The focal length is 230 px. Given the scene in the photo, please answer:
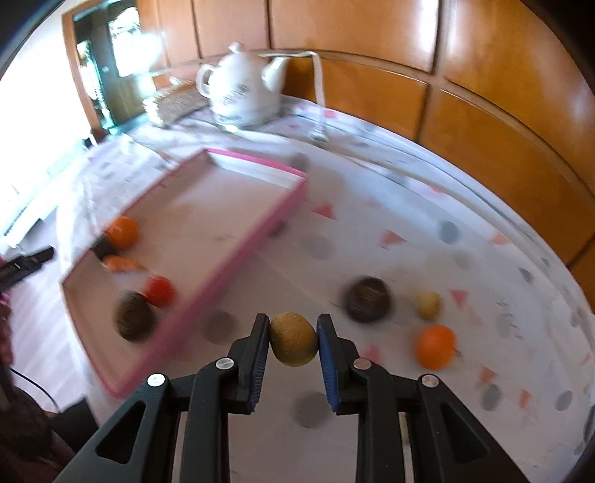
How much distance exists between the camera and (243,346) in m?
0.090

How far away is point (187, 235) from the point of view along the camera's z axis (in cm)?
24.2

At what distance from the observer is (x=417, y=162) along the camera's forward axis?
30.2 cm

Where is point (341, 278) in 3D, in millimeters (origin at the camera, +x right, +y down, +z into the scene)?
(46, 19, 213)

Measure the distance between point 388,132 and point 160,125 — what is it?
0.594 metres

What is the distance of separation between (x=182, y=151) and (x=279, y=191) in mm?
256

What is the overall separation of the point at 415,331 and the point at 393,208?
154 mm

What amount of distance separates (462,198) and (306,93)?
0.385 meters

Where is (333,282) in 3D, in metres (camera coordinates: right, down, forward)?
(0.038, 0.022, 0.211)

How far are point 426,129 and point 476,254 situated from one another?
0.749 feet

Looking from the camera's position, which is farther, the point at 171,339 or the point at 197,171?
the point at 197,171

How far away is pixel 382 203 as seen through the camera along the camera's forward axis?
0.268m

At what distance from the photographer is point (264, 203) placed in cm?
26.4

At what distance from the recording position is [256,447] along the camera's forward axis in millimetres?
128

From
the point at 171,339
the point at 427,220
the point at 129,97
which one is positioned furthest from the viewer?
the point at 129,97

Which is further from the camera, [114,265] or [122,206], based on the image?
[122,206]

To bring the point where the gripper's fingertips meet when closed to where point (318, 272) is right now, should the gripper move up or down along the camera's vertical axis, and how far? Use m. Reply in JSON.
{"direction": "up", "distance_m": 0.024}

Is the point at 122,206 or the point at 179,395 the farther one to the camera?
the point at 122,206

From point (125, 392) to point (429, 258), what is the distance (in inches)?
12.82

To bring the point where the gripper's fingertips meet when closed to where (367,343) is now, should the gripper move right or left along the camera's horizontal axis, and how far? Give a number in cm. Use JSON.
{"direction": "right", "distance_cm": 6.2}

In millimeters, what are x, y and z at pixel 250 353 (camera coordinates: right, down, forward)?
(-16, 36, 81)

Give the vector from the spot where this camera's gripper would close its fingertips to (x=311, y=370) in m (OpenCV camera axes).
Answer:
(0.013, 0.052, 0.037)

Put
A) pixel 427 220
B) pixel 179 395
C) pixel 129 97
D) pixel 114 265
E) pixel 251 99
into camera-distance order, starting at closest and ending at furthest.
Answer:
1. pixel 179 395
2. pixel 114 265
3. pixel 427 220
4. pixel 251 99
5. pixel 129 97

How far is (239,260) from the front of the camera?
20.6cm

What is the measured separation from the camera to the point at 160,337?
0.147 meters

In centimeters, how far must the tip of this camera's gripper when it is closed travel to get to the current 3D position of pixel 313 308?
7.0

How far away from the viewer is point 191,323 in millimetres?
180
